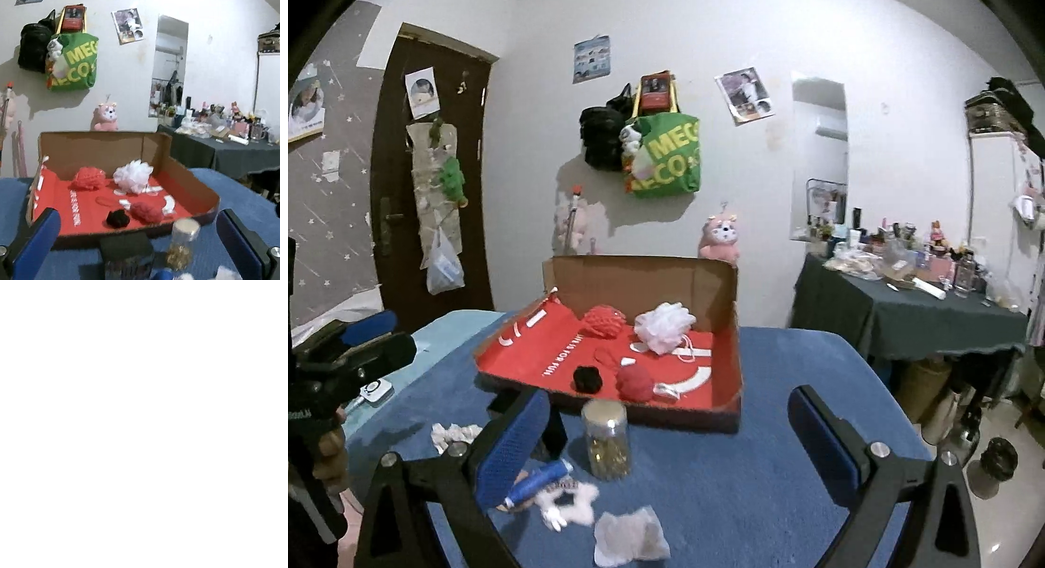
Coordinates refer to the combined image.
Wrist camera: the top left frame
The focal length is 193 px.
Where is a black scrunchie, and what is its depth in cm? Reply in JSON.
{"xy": [117, 218], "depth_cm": 33.5}
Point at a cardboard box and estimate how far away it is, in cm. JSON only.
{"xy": [105, 141], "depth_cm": 50.7}
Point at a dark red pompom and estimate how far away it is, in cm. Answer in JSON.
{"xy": [146, 210], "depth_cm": 36.8}
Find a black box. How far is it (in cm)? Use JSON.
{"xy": [126, 257], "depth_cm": 20.7}
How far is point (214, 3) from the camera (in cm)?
133.9
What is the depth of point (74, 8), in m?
0.942
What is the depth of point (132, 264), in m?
0.214
